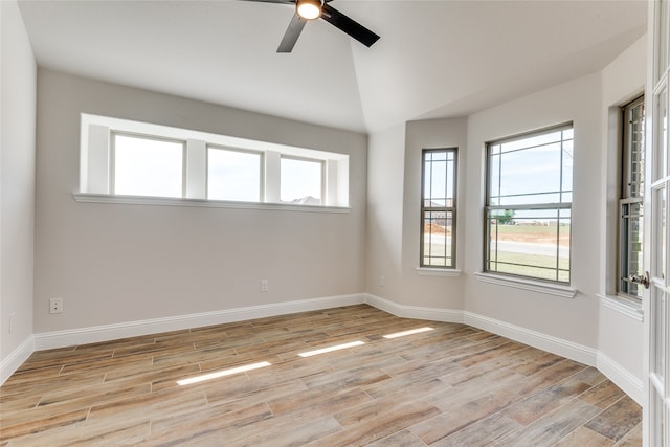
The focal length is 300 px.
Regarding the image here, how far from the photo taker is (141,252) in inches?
119

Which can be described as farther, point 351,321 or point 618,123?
point 351,321

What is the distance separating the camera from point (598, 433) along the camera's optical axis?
5.53 ft

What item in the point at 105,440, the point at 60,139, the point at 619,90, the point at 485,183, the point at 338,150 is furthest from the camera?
the point at 338,150

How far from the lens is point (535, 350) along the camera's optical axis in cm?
280

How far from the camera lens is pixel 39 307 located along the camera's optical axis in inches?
104

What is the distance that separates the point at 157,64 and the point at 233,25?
32.5 inches

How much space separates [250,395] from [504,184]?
315 cm

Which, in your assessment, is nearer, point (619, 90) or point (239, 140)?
point (619, 90)

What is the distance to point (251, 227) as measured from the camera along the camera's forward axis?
3.59m

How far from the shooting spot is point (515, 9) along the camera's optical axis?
2146mm

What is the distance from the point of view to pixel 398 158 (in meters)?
3.85

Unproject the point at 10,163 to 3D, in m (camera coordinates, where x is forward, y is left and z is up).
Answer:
(2.14, 2.32, 0.43)

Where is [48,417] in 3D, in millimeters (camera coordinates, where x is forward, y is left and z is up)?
(1752, 1677, -1134)

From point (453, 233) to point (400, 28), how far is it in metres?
2.28

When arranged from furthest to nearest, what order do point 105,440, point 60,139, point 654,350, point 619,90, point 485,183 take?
1. point 485,183
2. point 60,139
3. point 619,90
4. point 105,440
5. point 654,350

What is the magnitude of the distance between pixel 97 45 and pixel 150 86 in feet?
1.66

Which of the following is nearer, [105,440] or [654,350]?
[654,350]

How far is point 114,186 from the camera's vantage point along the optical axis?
318cm

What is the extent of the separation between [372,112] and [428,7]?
4.85 ft

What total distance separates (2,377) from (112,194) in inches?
65.6

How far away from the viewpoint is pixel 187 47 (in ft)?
8.81

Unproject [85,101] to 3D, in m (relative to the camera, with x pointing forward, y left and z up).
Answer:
(2.78, 2.32, 1.14)
